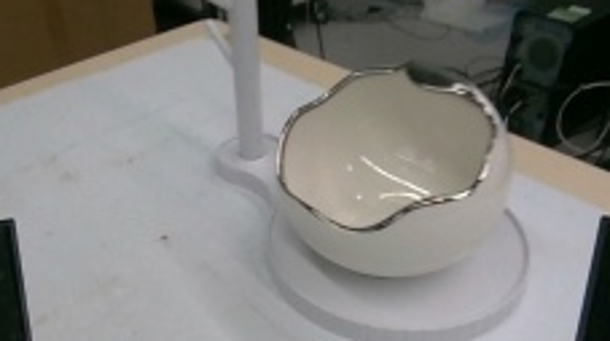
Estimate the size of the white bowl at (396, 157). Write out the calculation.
Real size ≈ 12.7 cm
Edge pixels: (278, 171), (509, 171)
Size in pixels = 509 − 278 = 231 px
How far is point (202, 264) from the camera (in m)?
0.394
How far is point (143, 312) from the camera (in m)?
0.363
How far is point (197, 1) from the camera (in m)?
2.435
